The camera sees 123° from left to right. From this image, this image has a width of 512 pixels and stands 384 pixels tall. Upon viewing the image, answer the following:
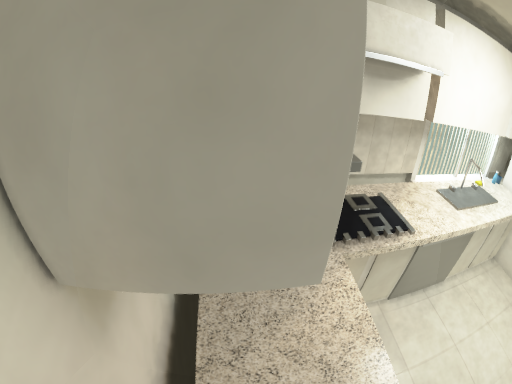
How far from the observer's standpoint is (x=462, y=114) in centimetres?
131.4

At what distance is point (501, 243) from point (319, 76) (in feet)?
12.245

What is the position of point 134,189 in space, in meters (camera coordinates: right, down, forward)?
(-0.134, -0.003, 0.241)

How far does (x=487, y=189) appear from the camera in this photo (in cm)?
188.4

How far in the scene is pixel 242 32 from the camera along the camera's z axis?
0.571 feet

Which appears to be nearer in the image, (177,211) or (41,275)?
(177,211)

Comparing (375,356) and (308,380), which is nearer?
(308,380)

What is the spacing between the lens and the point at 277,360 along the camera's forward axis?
2.492 ft

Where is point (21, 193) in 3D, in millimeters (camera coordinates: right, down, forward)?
(-329, 2, 221)

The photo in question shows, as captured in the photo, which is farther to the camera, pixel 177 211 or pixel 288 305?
pixel 288 305

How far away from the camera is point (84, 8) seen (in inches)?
5.32

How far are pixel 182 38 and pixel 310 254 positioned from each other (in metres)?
0.300

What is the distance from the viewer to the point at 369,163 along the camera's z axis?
1.986 metres

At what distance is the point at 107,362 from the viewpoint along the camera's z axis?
42.6 centimetres

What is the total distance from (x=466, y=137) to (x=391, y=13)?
2.163m

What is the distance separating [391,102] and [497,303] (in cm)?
266.5

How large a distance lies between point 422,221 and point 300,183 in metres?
1.710

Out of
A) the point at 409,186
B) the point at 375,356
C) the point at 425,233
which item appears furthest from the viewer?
the point at 409,186

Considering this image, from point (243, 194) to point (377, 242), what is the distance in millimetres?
1338

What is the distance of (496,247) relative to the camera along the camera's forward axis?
1.939m

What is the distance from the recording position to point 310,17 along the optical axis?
0.170 meters

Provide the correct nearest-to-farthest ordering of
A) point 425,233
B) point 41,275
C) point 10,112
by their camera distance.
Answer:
point 10,112 → point 41,275 → point 425,233

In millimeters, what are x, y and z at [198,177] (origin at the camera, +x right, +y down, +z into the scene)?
(-59, -15, 242)
